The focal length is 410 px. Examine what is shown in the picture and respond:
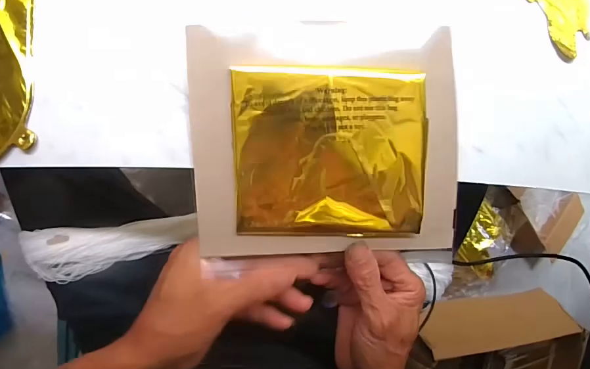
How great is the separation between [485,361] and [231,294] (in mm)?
783

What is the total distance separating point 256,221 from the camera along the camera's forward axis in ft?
0.910

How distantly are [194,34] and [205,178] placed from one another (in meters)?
0.101

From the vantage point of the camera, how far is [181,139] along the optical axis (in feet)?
0.877

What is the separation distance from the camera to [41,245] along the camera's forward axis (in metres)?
0.385

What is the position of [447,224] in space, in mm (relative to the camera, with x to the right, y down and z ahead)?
(118, 28, 293)

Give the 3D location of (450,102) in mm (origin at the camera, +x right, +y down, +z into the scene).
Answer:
(116, -60, 278)

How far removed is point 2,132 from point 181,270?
0.567 feet

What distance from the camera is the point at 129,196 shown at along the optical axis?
0.458m

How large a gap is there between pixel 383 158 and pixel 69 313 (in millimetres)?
414

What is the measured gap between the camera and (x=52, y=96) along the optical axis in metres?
0.257

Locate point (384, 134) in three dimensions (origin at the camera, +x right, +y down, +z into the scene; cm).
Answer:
(6.2, -3.4, 27.2)

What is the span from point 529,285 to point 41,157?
3.749 feet

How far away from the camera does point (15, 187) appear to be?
1.313 feet

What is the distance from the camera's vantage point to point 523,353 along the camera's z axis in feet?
2.533

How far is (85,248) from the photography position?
40.1 cm

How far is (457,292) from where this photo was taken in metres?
0.945
